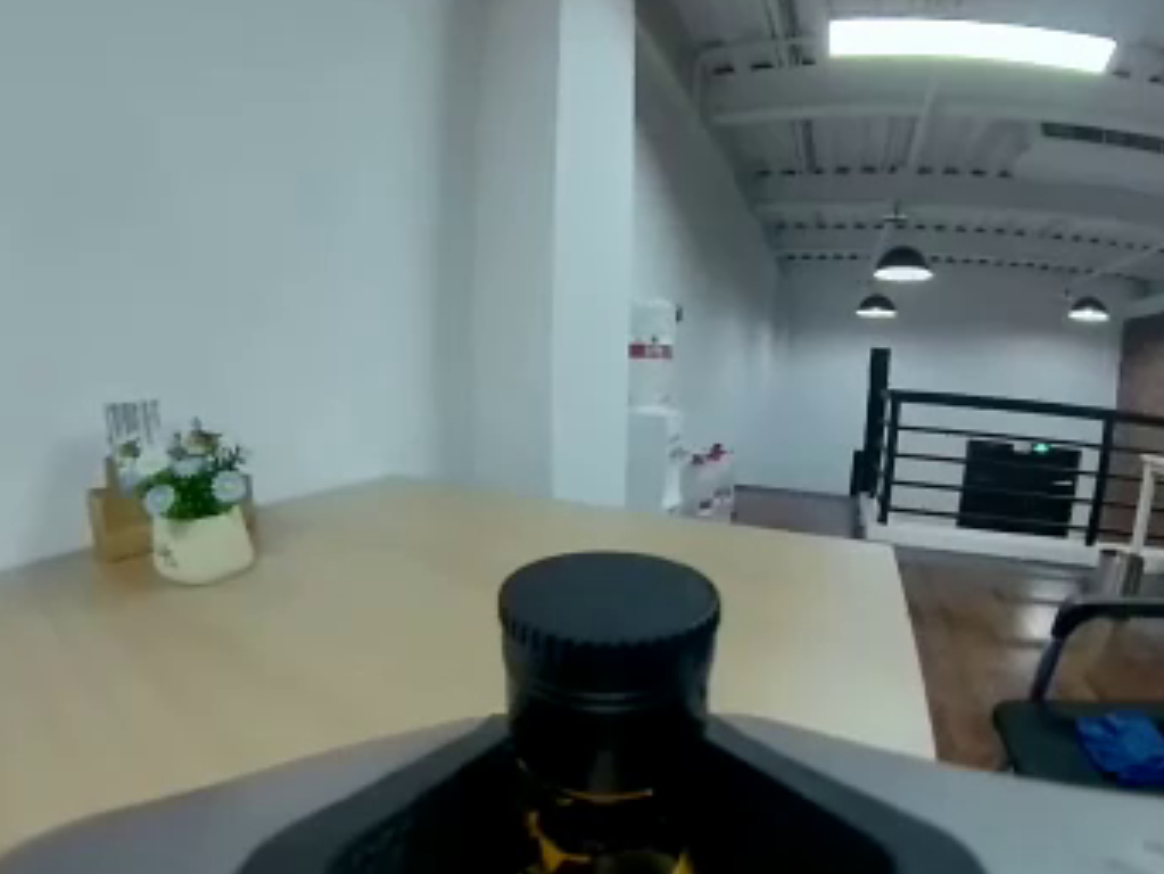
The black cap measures 36 mm across.
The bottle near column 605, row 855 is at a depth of 88 mm.
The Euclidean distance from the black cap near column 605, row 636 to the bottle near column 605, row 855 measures 51 mm.
